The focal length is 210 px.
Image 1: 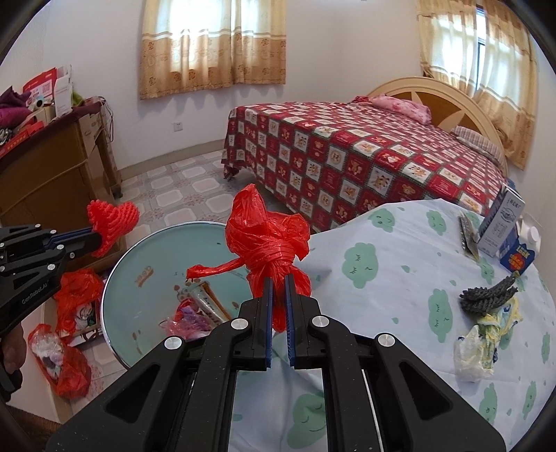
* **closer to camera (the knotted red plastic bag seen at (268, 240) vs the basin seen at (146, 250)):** The knotted red plastic bag.
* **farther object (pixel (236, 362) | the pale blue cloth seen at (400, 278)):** The pale blue cloth seen at (400, 278).
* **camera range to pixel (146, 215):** 1.26 metres.
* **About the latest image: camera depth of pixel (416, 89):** 1.67 metres.
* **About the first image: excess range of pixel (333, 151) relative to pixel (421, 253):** 0.49 metres.
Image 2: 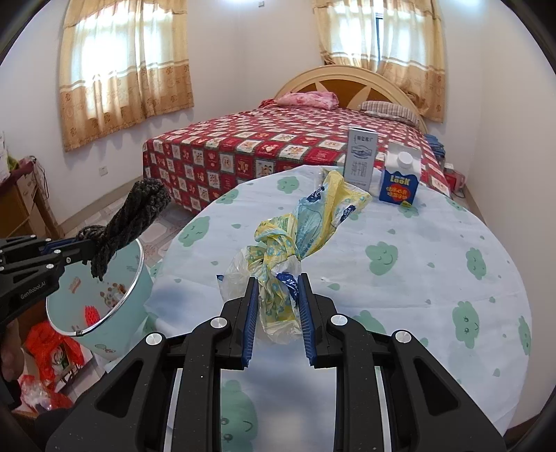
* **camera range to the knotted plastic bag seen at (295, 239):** 0.14 metres.
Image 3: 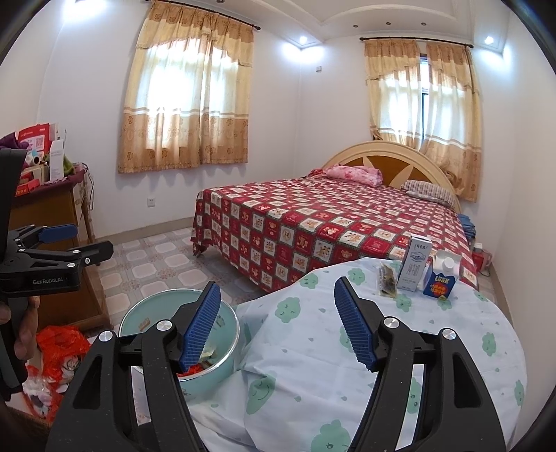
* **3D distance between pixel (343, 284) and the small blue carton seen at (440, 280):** 0.46 metres.
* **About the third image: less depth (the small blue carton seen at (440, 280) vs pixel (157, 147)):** The small blue carton seen at (440, 280).
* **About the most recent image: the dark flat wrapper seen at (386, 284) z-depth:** 0.43 metres.
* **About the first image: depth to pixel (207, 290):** 0.36 metres.
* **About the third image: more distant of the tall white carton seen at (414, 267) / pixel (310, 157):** Pixel (310, 157).
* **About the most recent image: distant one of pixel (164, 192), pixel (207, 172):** Pixel (207, 172).
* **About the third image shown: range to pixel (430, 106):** 1.74 metres.
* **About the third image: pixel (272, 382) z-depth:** 0.22 metres.
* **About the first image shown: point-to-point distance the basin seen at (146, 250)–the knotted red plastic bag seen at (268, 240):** 0.23 metres.
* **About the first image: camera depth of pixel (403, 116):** 1.57 metres.
